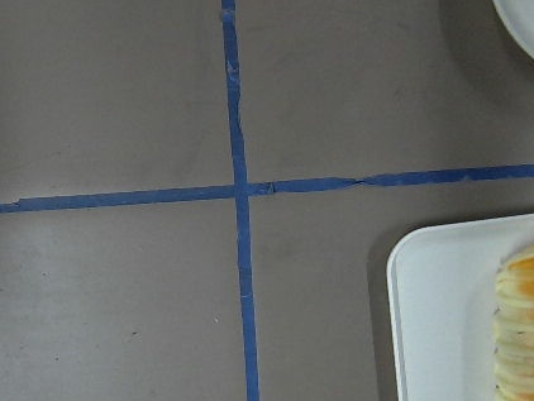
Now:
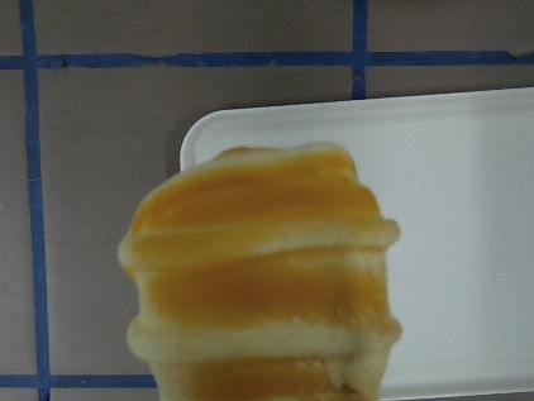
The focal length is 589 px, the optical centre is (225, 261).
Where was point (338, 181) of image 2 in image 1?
moved
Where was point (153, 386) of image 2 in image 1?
out of view
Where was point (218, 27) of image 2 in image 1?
[415, 149]
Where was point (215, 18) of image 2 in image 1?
[412, 141]
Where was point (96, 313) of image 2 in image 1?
out of view
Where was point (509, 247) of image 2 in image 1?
out of view
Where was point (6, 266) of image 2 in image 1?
[222, 374]
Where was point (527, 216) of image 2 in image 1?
out of view
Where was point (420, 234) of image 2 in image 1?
out of view
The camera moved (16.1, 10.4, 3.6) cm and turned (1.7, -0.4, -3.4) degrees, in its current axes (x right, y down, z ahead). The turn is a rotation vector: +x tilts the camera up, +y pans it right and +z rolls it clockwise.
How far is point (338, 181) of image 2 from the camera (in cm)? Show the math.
In image 1: it moved, so can't triangulate
Depth by eye ~ 12.9 cm
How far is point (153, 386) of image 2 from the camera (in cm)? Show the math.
In image 1: out of view, so can't triangulate
Depth by eye ~ 45.8 cm
